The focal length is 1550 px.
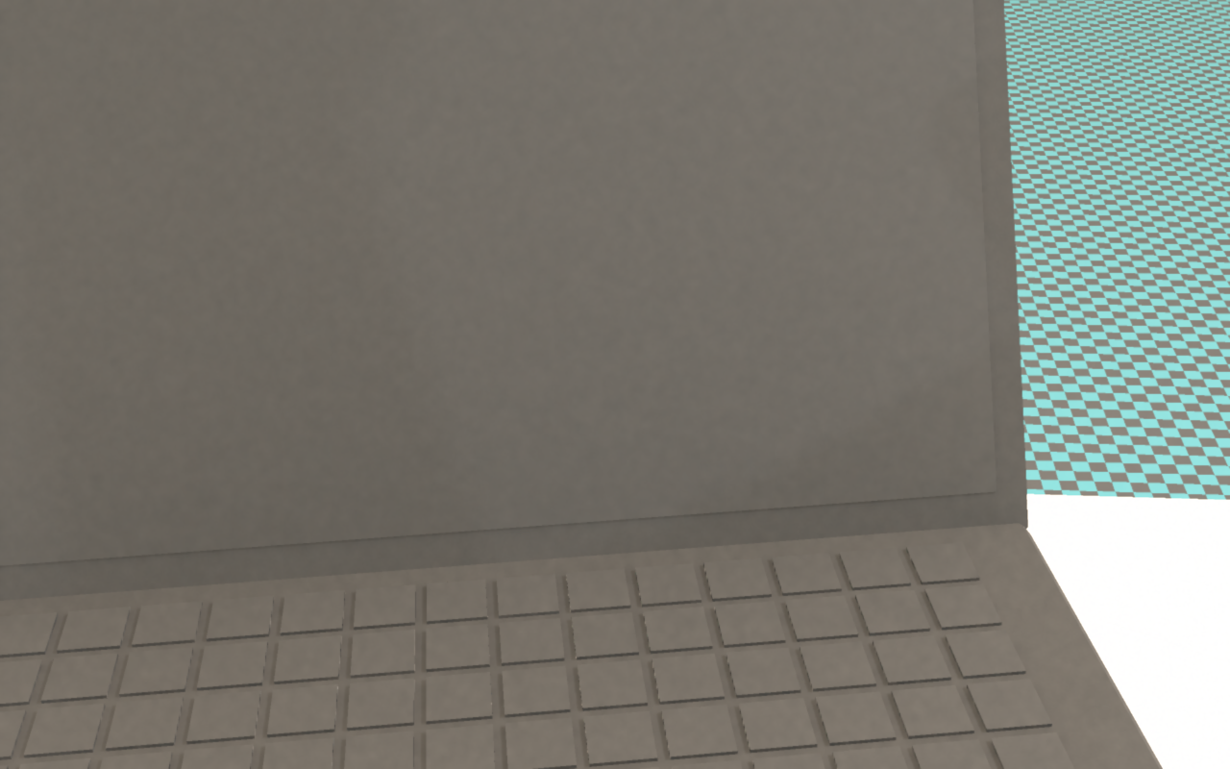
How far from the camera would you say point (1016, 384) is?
0.440 meters

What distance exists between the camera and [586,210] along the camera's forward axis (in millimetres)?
427

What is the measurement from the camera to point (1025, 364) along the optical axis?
2.125 metres

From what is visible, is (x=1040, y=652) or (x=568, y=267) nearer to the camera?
(x=1040, y=652)

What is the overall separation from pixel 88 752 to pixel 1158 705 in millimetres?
265

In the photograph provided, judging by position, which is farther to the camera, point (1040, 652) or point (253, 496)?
point (253, 496)

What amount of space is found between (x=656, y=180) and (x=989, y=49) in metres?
0.101

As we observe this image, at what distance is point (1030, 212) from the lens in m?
2.552

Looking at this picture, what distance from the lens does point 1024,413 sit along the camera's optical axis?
2017 mm

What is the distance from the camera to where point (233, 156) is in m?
0.419

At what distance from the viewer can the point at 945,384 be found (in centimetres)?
43.8

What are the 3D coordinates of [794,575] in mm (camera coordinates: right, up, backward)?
(49, -52, -422)

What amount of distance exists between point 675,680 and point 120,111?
0.688ft

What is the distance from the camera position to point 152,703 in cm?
38.3

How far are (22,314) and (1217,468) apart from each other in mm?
1737

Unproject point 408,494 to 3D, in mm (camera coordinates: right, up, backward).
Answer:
(-57, -30, -427)

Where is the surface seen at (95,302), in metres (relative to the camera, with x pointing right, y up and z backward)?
(-0.140, 0.022, -0.418)

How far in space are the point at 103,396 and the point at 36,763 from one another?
0.101 metres

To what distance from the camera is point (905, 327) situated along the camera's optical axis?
436 millimetres

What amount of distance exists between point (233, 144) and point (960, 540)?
228 mm

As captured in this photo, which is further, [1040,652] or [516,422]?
[516,422]
